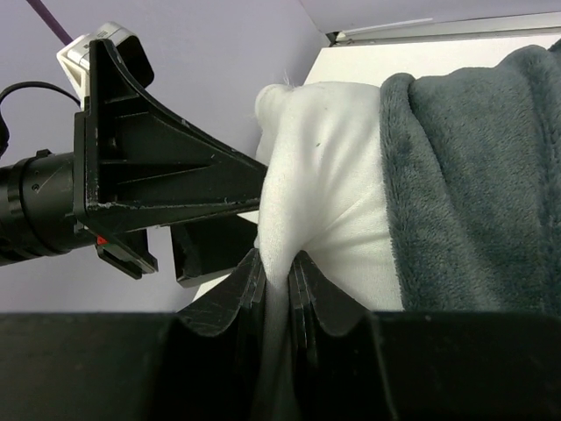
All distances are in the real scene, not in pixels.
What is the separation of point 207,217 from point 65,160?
3.42 inches

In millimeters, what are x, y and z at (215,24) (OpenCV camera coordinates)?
(-93, -280, 513)

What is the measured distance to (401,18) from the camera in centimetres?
51.2

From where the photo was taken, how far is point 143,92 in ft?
0.487

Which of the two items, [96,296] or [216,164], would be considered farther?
[96,296]

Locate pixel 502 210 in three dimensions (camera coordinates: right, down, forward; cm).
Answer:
(9.9, 0.0, 14.9)

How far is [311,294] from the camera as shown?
0.295 feet

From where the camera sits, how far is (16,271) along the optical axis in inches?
17.84

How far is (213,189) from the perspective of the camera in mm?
143

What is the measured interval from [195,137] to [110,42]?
6.5cm

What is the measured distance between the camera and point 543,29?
0.377 metres

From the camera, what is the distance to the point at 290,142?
0.140 m

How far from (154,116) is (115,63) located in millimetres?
31

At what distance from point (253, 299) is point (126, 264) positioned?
0.137 m

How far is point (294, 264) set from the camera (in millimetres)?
118

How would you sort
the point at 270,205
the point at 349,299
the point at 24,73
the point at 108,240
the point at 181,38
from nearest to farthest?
1. the point at 349,299
2. the point at 270,205
3. the point at 108,240
4. the point at 24,73
5. the point at 181,38

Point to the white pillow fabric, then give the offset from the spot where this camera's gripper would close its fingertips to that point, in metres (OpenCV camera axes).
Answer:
(324, 175), offset (0.023, -0.033, -0.007)

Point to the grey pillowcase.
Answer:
[473,175]

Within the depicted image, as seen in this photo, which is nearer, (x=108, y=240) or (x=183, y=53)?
(x=108, y=240)
